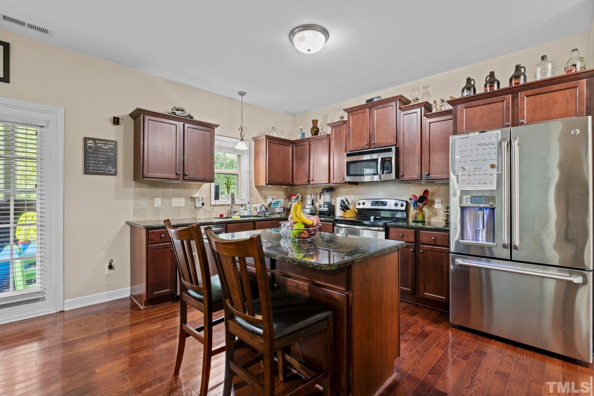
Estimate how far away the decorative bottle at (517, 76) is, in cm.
266.0
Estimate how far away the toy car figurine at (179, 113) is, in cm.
349.3
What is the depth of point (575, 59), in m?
2.292
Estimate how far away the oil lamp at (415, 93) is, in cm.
350.9
